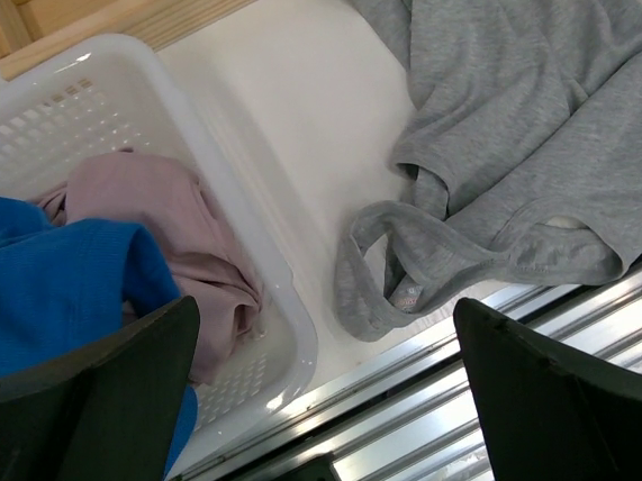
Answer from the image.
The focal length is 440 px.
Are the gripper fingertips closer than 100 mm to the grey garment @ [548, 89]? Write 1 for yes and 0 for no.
0
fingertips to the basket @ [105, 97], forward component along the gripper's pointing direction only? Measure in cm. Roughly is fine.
20 cm.
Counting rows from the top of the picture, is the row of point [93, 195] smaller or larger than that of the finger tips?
The row number is smaller for point [93, 195].
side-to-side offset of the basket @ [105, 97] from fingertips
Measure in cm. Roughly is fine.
16 cm left, more or less.
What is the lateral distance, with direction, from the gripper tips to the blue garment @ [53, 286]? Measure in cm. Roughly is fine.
Estimate: 14 cm left.
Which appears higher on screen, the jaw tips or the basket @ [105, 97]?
In the camera image, the basket @ [105, 97] appears higher than the jaw tips.
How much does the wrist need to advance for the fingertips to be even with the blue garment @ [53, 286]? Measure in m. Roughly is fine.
Around 0.04 m forward.
